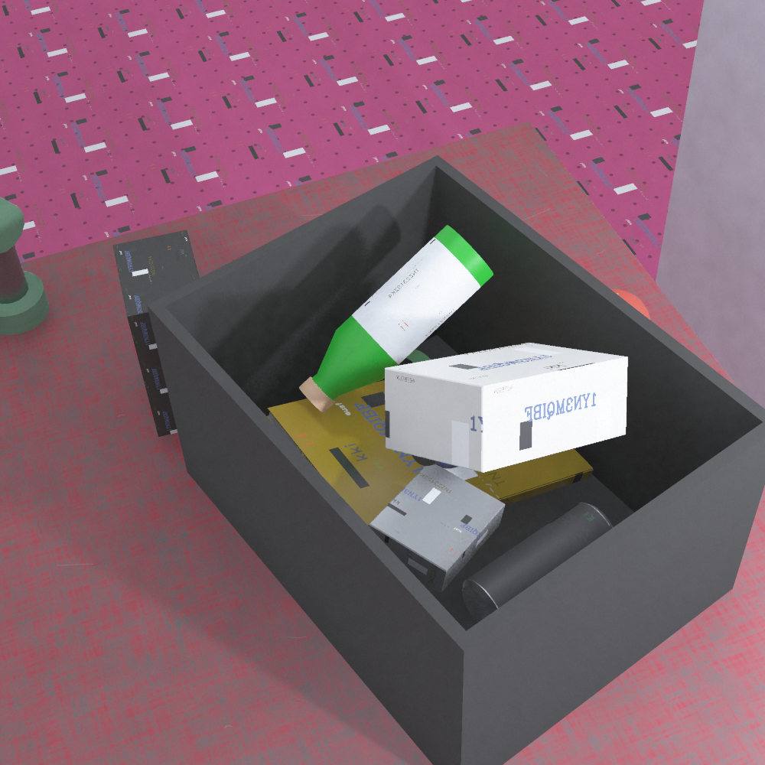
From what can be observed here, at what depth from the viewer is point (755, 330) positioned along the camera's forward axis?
5.379 ft

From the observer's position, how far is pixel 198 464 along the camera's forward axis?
1152mm

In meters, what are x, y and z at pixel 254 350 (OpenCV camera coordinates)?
(-0.113, -0.028, 1.139)

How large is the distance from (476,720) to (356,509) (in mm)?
188

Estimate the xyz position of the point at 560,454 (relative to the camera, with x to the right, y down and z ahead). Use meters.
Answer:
(0.154, 0.062, 1.117)

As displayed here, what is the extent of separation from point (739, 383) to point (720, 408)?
2.574 ft

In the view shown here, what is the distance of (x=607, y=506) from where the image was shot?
3.792ft

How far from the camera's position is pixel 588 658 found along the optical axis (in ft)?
3.201

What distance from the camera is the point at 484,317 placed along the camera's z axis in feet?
3.950

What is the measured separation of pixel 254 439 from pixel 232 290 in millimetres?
160

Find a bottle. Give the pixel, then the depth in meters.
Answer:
(398, 317), 1.044 meters

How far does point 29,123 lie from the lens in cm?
265.6

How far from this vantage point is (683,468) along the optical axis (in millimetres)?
1051

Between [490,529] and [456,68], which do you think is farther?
[456,68]

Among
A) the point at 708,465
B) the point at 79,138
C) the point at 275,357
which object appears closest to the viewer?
the point at 708,465

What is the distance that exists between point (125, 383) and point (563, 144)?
148.8 cm

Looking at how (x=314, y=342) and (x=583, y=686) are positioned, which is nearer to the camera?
(x=583, y=686)

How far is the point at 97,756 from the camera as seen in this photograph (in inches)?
40.00
